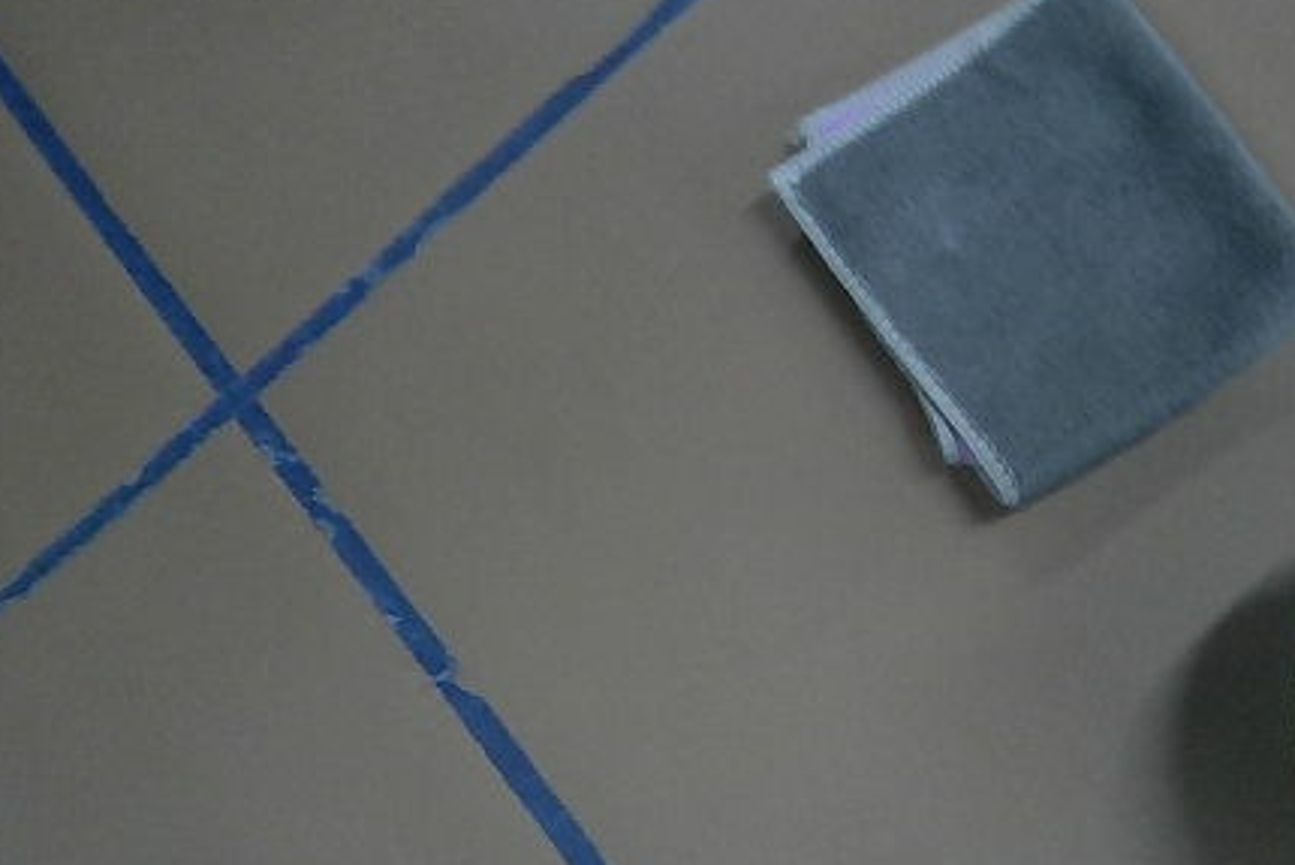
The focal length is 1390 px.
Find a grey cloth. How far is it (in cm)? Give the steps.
Location: (1049, 221)
Edge pixels: (880, 337), (1224, 120)
Size in the image = √((1224 - 880)² + (337 - 120)²) = 407 px
Real size ≈ 11.8 cm
Distance = focal length · real size / size in the image = 1390 · 11.8 / 407 = 40.3 cm
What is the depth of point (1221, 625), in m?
0.388
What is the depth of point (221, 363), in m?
0.472
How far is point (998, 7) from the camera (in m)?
0.446
